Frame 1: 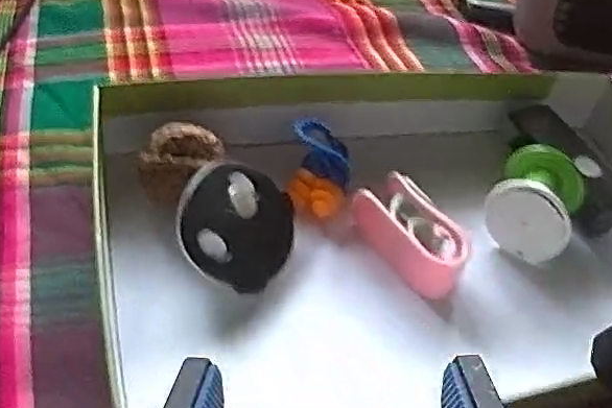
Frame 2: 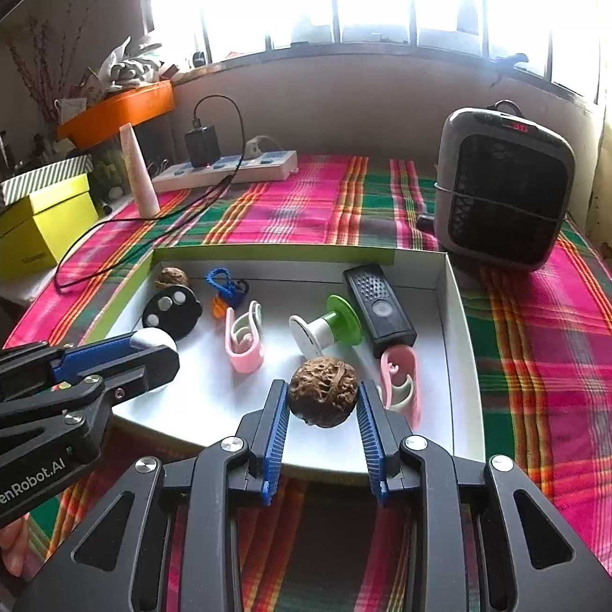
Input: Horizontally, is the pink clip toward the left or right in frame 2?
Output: right
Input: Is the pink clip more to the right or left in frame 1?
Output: right
